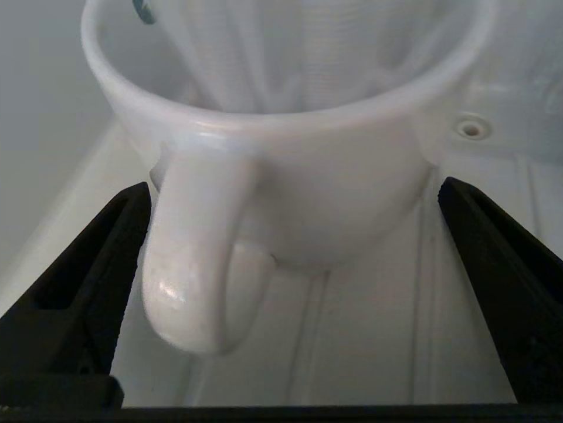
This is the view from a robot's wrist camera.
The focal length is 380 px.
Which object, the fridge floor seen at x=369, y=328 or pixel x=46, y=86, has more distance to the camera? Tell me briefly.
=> I'd go with pixel x=46, y=86.
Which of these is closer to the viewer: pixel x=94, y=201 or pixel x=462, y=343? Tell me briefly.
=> I'd say pixel x=462, y=343.
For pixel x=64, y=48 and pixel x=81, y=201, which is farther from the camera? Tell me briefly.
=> It's pixel x=64, y=48.
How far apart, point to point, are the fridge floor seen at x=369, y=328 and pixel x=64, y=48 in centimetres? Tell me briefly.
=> I get 19.0 cm.
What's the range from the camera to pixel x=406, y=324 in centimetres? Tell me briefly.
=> The depth is 10.7 cm.
